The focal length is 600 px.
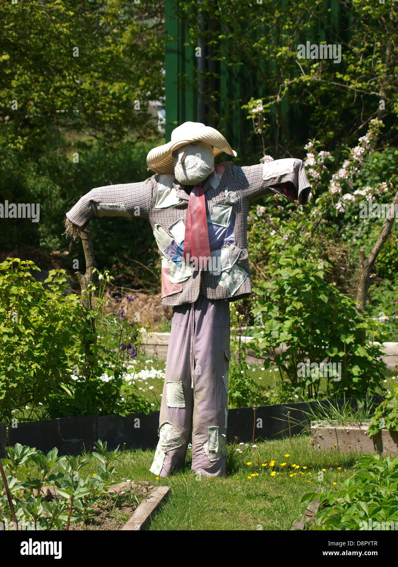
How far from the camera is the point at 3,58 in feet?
31.7

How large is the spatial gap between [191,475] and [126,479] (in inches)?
17.1

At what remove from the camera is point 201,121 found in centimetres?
962

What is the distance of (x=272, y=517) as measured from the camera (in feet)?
9.57

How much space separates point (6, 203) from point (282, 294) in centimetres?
683

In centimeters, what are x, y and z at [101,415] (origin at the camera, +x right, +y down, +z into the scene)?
(-67, 92, 419)

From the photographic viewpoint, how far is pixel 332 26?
362 inches

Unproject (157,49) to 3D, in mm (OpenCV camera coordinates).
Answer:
(-988, -5617, 14461)

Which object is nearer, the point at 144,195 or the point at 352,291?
the point at 144,195

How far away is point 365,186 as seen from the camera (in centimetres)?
812

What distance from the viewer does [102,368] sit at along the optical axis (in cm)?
424

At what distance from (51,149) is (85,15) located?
2897mm

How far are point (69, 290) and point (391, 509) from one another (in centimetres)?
645

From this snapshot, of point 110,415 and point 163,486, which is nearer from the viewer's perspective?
point 163,486

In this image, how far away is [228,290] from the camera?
3.55 metres

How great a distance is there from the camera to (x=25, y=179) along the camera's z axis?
10445 millimetres

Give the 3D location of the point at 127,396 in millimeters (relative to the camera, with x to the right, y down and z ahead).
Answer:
(-522, 820, 4387)

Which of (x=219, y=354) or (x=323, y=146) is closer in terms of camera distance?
(x=219, y=354)

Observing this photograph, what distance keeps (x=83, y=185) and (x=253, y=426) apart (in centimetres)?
774

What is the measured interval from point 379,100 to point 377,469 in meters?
7.52

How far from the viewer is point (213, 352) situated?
3518mm
